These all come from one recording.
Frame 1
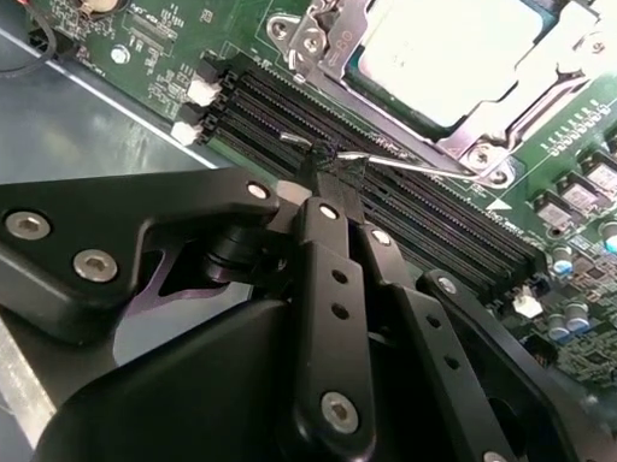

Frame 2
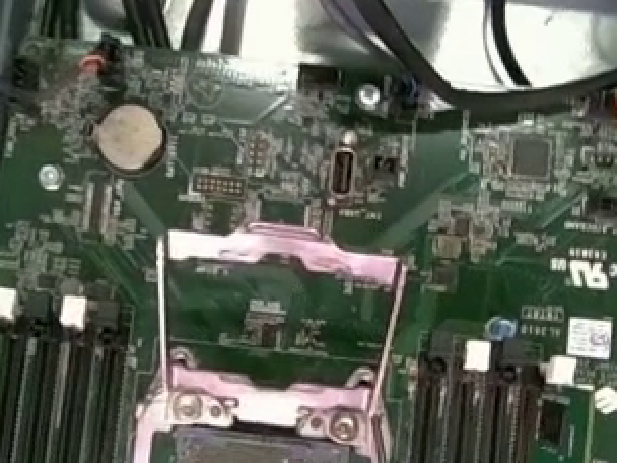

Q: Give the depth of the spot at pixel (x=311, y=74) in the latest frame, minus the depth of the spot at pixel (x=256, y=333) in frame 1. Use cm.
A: 17.0 centimetres
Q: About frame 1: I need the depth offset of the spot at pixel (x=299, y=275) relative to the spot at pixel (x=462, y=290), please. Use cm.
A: -3.2 centimetres
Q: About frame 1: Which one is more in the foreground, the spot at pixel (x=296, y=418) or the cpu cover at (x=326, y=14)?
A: The spot at pixel (x=296, y=418)
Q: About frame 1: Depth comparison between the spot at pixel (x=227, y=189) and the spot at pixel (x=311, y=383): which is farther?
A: The spot at pixel (x=227, y=189)
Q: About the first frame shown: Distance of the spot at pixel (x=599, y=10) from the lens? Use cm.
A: 13.1 centimetres
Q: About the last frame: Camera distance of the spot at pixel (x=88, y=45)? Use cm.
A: 25.2 centimetres
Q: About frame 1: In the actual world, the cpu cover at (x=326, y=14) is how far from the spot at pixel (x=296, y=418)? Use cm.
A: 12.8 centimetres
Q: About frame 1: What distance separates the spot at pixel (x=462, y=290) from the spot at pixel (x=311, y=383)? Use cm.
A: 6.9 centimetres
